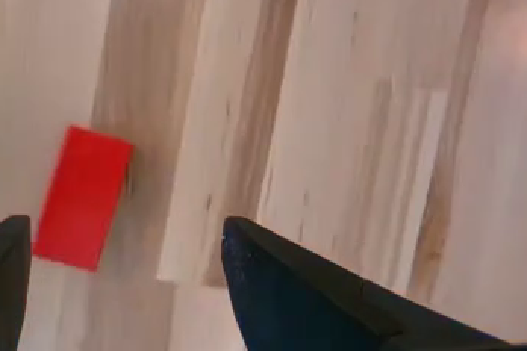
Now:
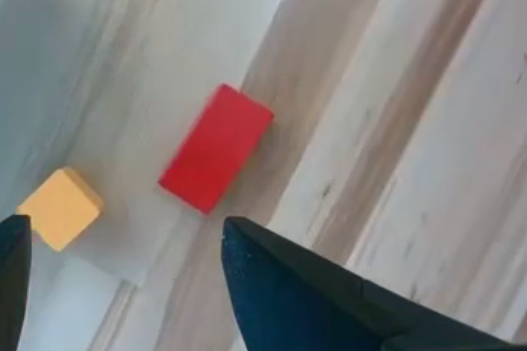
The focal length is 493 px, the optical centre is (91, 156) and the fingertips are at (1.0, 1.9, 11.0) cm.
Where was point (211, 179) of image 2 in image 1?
[88, 232]
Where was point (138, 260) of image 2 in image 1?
[39, 337]
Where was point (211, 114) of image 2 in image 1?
[67, 159]
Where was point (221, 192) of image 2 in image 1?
[102, 243]
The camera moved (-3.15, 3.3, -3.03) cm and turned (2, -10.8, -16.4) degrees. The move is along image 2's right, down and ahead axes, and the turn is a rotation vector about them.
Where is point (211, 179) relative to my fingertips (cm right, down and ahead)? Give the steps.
Match in image 1: (88, 232)
Lens distortion: small
Without the rotation = (88, 232) rotated by (-2, 10.8, 16.4) degrees = (156, 260)
Shift in y = 260 - 179 = 81 px
Pixels from centre = 260 - 156 = 104 px
Depth = (focal length * move down - pixels from centre * move ahead) / shift = (493 * 3.3 - 104 * (-3.03)) / 81 = (1626.9 - (-315.12)) / 81 = 1942.02 / 81 = 24.0 cm
Right of the camera = (x - centre x) * depth / focal length = (211 - 91) * 24.0 / 493 = 5.8 cm
Down from the camera = (y - centre y) * depth / focal length = (179 - 156) * 24.0 / 493 = 1.1 cm
From the fingertips = (right, down, depth) - fingertips = (5.8, 1.1, 24.0) - (1.0, 1.9, 11.0) = (4.8, -0.8, 13.0) cm
Between the fingers? no
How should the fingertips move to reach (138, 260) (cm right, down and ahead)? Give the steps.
Match in image 1: (39, 337)
Lens distortion: small
Without the rotation = (39, 337) rotated by (-2, 10.8, 16.4) degrees = (79, 345)
Shift in y = 345 - 260 = 85 px
Pixels from centre = 345 - 156 = 189 px
Depth = (focal length * move down - pixels from centre * move ahead) / shift = (493 * 3.3 - 189 * (-3.03)) / 85 = (1626.9 - (-572.67)) / 85 = 2199.57 / 85 = 25.9 cm
Right of the camera = (x - centre x) * depth / focal length = (138 - 91) * 25.9 / 493 = 2.5 cm
Down from the camera = (y - centre y) * depth / focal length = (260 - 156) * 25.9 / 493 = 5.5 cm
From the fingertips = (right, down, depth) - fingertips = (2.5, 5.5, 25.9) - (1.0, 1.9, 11.0) = (1.5, 3.6, 14.9) cm
Between the fingers? no
